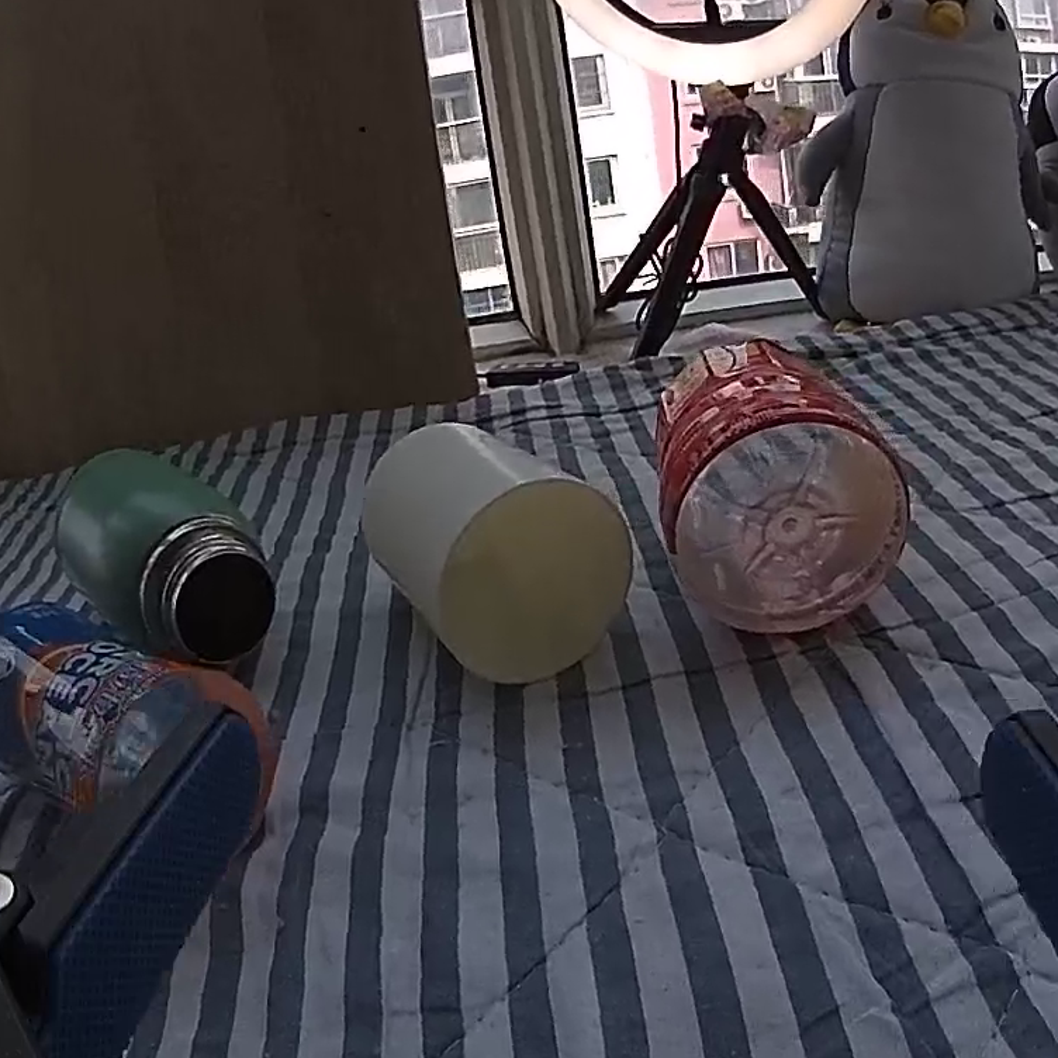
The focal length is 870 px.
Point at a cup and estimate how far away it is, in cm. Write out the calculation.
Position in the image: (498, 549)
Opposite edges: (444, 644), (536, 460)
Size in pixels = √((536 - 444)² + (644 - 460)²) = 206 px
Real size ≈ 6.8 cm
Depth = focal length · real size / size in pixels = 870 · 6.8 / 206 = 28.7 cm
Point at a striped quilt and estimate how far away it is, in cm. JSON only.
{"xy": [654, 974], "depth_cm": 18.1}
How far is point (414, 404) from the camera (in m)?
0.615
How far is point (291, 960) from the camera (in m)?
0.190
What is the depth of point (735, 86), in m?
0.550
